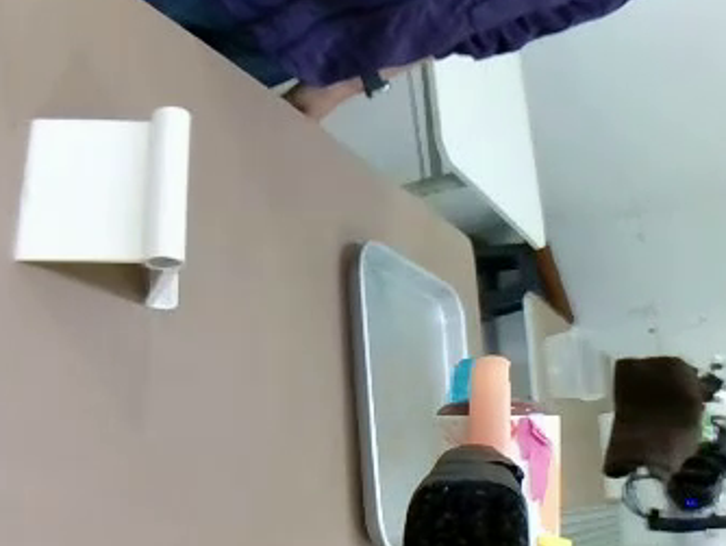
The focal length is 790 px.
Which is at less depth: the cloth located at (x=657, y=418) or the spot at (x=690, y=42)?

The cloth located at (x=657, y=418)

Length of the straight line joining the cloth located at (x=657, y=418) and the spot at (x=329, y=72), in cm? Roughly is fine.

Roughly 56 cm

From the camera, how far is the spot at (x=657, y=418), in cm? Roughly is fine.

Roughly 86 cm

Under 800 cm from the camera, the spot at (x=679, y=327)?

Yes

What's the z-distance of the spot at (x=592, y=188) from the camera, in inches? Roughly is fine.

Roughly 139 in

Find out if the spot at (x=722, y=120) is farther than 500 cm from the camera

No

